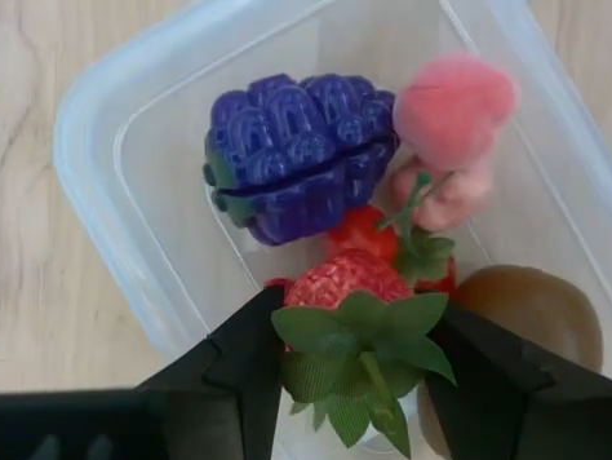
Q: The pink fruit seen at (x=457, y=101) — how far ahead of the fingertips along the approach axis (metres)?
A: Approx. 0.018 metres.
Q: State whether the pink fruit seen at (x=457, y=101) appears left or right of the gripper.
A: Right, I think.
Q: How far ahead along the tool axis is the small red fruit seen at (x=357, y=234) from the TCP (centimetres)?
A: Around 2.5 centimetres forward.
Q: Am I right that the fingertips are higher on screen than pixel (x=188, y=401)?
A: Yes.
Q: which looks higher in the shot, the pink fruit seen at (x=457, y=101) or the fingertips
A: In the shot, the pink fruit seen at (x=457, y=101) appears higher than the fingertips.
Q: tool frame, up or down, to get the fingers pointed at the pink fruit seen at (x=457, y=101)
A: Move up.
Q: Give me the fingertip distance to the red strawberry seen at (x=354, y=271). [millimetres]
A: That's about 17 millimetres.
